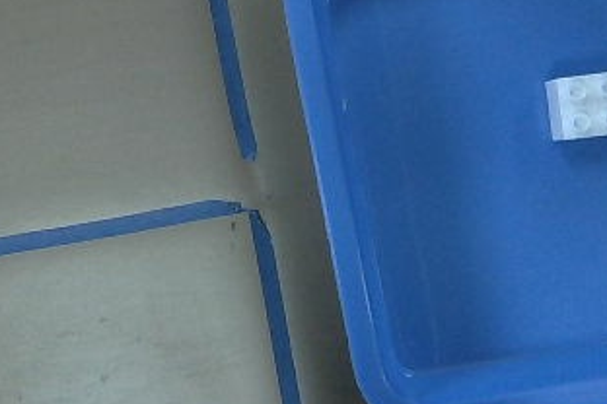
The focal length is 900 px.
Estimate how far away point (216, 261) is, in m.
0.502
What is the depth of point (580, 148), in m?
0.483
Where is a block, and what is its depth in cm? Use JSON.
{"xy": [586, 101], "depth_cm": 46.2}
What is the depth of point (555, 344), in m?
0.485
